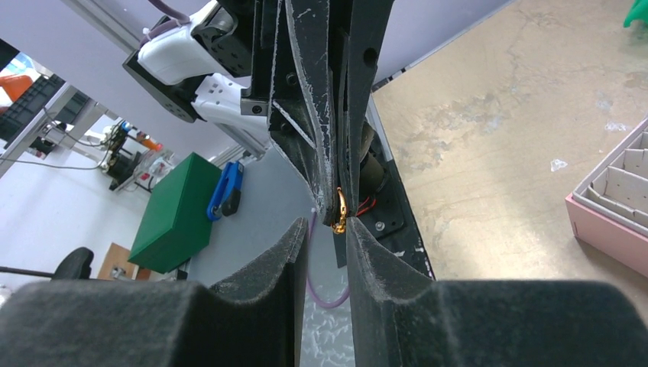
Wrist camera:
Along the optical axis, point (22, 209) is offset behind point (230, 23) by 152.4 cm.
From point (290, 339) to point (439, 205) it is 39.7 cm.
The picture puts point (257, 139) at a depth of 79.6 cm.
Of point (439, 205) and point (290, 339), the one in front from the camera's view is point (290, 339).
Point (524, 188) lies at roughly 39.0 cm from the camera.
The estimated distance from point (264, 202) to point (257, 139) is 18.6 cm.
